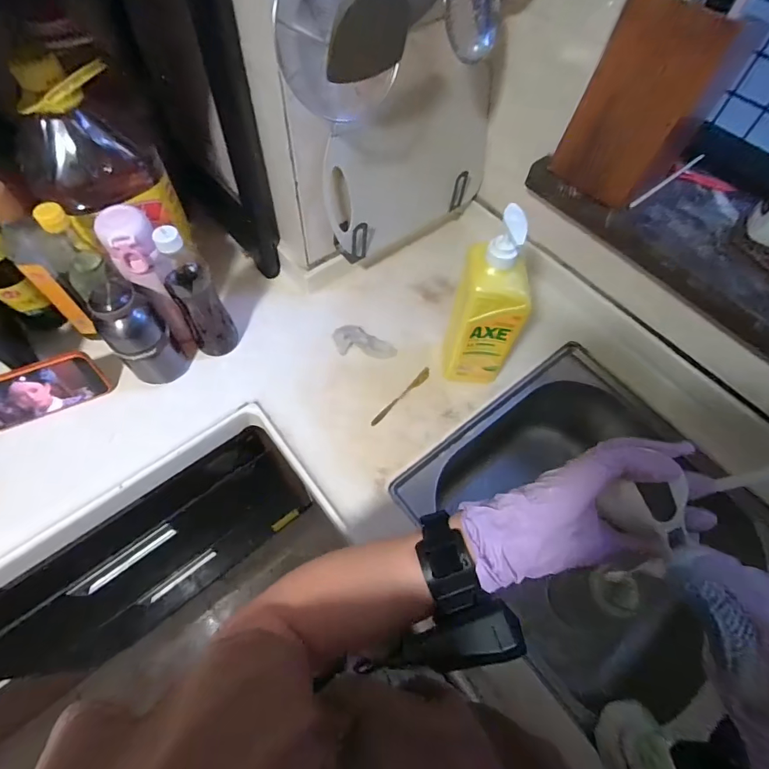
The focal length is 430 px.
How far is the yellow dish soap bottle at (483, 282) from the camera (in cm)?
56.5
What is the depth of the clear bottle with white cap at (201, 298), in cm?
60.1
